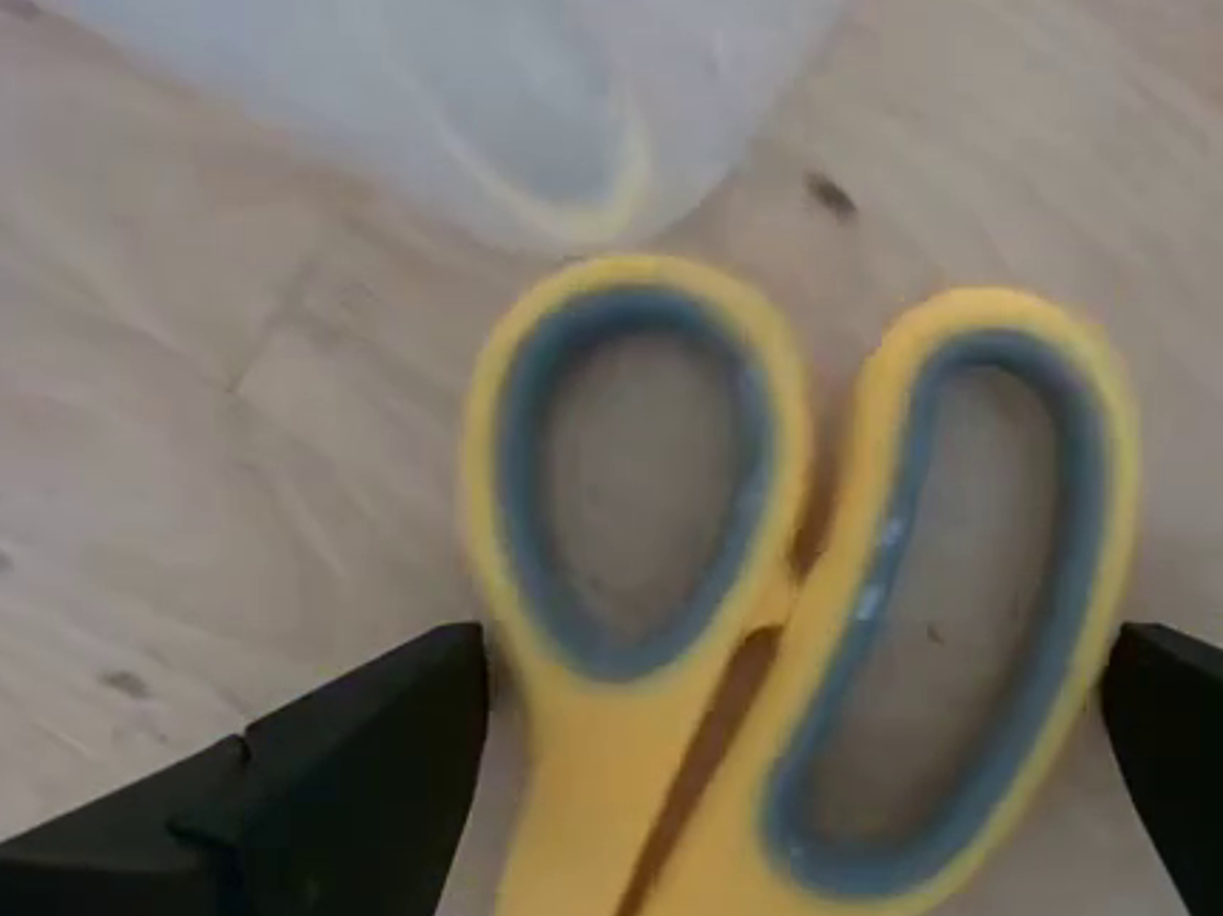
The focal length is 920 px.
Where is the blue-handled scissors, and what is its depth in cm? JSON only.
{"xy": [760, 888], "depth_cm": 10.4}
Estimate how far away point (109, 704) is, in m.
0.115
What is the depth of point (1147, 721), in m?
0.096
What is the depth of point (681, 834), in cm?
10.4
